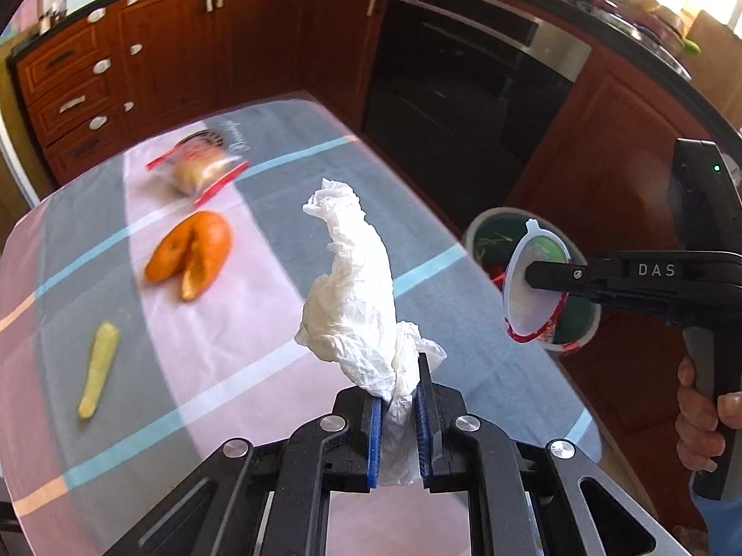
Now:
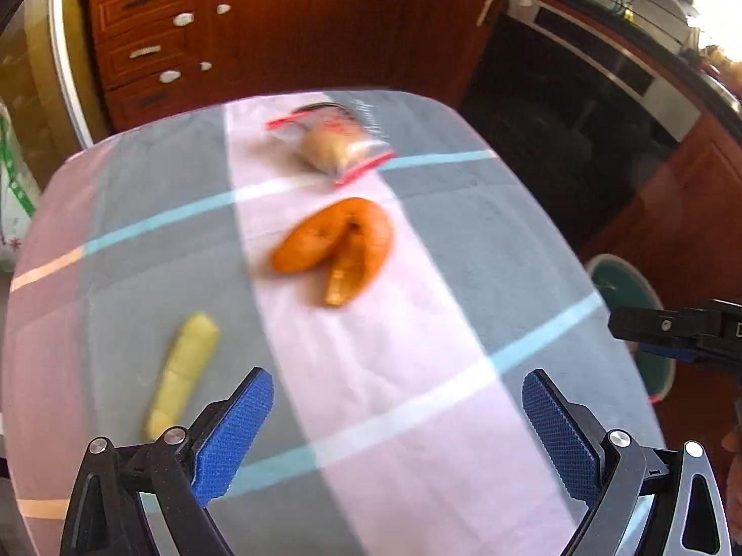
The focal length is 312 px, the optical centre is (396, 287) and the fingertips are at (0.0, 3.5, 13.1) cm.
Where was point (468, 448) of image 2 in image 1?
[299, 403]
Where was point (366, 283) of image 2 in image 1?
[210, 278]
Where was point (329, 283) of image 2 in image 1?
[183, 283]
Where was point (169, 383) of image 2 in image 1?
[91, 377]
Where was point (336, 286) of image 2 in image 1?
[188, 284]
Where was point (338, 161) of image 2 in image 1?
[196, 183]
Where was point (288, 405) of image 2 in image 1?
[163, 380]
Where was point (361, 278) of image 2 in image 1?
[203, 274]
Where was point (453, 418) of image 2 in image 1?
[285, 378]
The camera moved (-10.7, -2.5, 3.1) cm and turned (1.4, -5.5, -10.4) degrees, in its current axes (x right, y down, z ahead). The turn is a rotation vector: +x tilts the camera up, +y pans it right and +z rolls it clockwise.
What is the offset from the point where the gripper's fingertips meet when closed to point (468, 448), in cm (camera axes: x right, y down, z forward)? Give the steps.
In image 1: (299, 403)
Lens distortion: too large to triangulate
Depth by eye ≈ 17.5 cm
Right of the camera ≈ 4.6 cm
Down from the camera ≈ 10.3 cm
From the fingertips = (right, down, depth) − fingertips = (4.6, 10.3, 17.5) − (0.0, 3.5, 13.1) = (4.6, 6.8, 4.4) cm
Would closing now pinch that exact spot? no
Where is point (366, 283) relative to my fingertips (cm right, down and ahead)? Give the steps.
In image 1: (210, 278)
Lens distortion: too large to triangulate
Depth by eye ≈ 20.2 cm
Right of the camera = (x − centre x) × depth / focal length = (366 − 396) × 20.2 / 312 = -1.9 cm
Down from the camera = (y − centre y) × depth / focal length = (283 − 287) × 20.2 / 312 = -0.3 cm
From the fingertips = (right, down, depth) − fingertips = (-1.9, -0.3, 20.2) − (0.0, 3.5, 13.1) = (-1.9, -3.8, 7.1) cm
Would closing now pinch that exact spot? no
